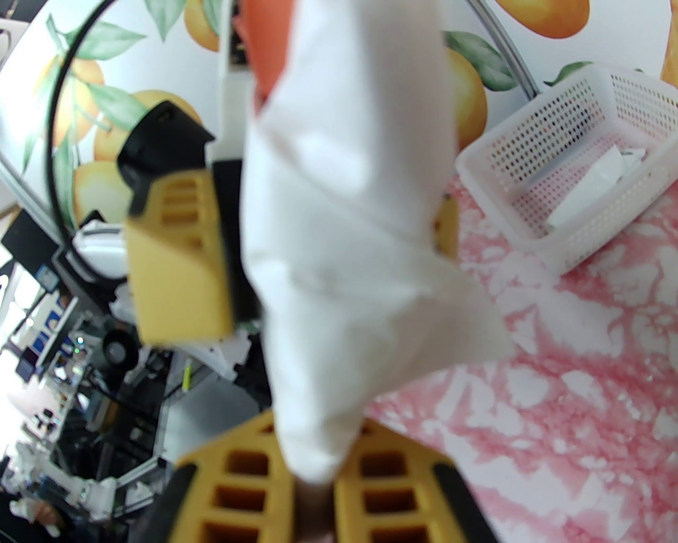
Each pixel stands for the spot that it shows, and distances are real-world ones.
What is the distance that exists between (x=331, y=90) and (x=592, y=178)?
486mm

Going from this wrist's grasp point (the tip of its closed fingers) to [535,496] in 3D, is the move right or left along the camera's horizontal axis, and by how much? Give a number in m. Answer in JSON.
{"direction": "right", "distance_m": 0.195}

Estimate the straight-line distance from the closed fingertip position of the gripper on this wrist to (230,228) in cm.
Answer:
8.3

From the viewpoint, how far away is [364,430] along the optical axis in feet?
0.25

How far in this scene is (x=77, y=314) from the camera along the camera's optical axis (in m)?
0.79

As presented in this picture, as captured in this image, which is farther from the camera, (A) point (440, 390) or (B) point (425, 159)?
(A) point (440, 390)

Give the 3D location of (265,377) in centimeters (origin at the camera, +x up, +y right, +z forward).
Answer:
(-15.3, -6.6, 42.4)

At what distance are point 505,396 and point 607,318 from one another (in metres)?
0.14

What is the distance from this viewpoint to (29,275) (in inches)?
27.61

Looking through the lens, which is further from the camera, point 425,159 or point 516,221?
point 516,221

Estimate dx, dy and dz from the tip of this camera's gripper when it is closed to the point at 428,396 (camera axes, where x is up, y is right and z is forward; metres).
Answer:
(-0.121, 0.131, 0.298)

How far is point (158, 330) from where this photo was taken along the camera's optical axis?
0.253 ft

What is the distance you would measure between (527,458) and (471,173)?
36.6cm

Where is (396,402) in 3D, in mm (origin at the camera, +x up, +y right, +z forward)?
(-186, 99, 415)

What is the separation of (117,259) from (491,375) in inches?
16.46

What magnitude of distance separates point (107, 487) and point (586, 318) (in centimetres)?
117.0

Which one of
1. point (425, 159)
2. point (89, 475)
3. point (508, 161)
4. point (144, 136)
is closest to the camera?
point (425, 159)

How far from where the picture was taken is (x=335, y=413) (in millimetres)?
57

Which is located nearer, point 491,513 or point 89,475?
point 491,513

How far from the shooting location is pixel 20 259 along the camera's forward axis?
26.81 inches

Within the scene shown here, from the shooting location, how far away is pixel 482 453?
0.28m

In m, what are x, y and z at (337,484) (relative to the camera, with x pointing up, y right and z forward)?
(-0.043, 0.004, 0.056)

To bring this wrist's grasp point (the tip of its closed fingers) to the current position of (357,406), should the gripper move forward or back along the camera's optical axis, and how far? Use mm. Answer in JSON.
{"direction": "back", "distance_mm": 32}

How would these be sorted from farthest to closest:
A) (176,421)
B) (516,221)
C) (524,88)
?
(176,421) > (524,88) > (516,221)

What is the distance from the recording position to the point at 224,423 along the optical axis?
64.2cm

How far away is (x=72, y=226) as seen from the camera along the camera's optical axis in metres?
0.64

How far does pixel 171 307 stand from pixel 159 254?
1.2cm
